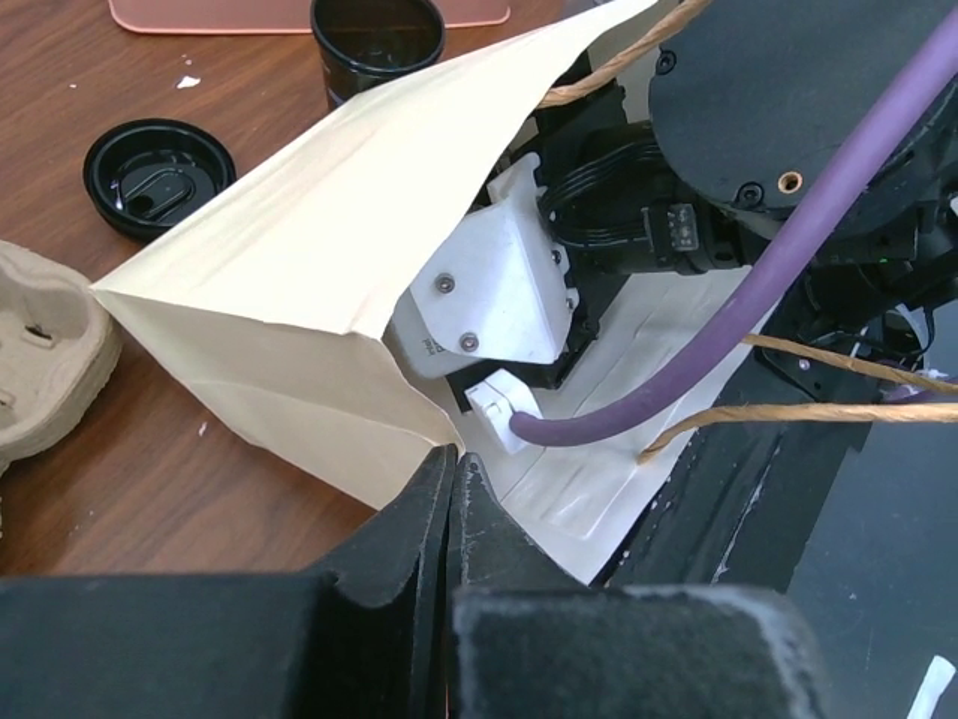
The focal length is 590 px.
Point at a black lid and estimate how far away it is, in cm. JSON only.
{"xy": [154, 171], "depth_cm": 39.5}
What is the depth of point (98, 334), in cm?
30.0
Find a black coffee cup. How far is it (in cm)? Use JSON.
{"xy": [374, 41], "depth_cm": 41.8}
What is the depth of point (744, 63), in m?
0.112
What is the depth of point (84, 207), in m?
0.394
